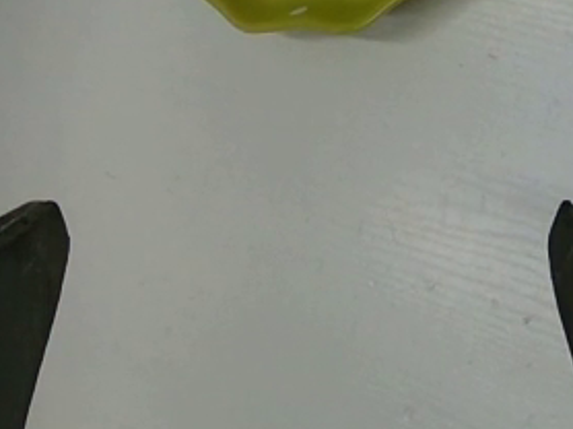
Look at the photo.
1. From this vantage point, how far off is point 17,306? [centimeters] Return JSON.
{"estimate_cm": 13.0}
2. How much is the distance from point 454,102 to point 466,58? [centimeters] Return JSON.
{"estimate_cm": 1.6}
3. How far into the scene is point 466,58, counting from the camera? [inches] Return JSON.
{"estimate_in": 10.8}
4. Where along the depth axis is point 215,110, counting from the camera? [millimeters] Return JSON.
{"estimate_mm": 349}
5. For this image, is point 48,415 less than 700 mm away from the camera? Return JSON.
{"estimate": true}
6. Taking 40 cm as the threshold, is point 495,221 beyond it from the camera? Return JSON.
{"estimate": false}
